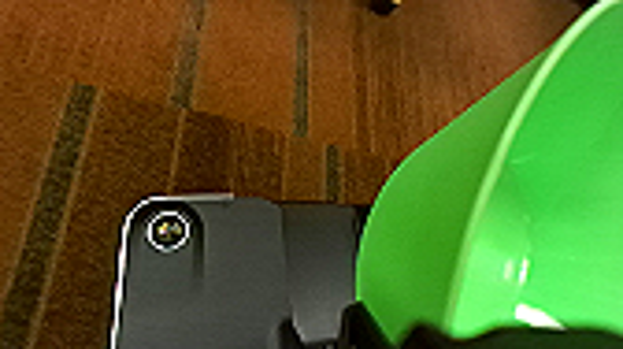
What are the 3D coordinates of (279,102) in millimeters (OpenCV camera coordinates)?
(-88, -205, 948)

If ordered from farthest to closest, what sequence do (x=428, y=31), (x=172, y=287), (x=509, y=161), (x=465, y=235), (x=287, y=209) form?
(x=428, y=31) → (x=287, y=209) → (x=172, y=287) → (x=509, y=161) → (x=465, y=235)

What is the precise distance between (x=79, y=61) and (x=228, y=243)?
0.57 metres

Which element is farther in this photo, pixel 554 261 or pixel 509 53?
pixel 509 53

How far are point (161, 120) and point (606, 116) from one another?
0.80 metres

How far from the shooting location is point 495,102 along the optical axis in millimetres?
111

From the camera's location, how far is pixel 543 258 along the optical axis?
0.563ft

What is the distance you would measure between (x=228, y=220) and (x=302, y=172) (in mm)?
423

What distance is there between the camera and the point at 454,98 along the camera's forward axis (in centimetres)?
133.9

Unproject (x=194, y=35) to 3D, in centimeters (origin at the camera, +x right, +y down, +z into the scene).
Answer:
(-30.6, -36.7, 88.5)

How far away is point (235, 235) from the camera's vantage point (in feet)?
1.67

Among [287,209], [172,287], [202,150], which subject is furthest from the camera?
[202,150]

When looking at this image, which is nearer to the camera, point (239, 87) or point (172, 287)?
point (172, 287)

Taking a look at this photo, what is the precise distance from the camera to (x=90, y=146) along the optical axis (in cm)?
69.7

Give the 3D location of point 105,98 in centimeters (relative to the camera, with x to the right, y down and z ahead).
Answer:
(-45.1, -16.7, 73.8)

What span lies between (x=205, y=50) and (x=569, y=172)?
0.89 meters

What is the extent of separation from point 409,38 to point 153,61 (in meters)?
0.95

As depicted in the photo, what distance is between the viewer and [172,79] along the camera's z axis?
820 mm

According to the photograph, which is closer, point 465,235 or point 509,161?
point 465,235

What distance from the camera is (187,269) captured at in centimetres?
46.3

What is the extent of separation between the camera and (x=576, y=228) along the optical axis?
0.16m

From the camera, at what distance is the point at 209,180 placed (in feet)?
2.59

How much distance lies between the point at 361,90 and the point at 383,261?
1.04 metres
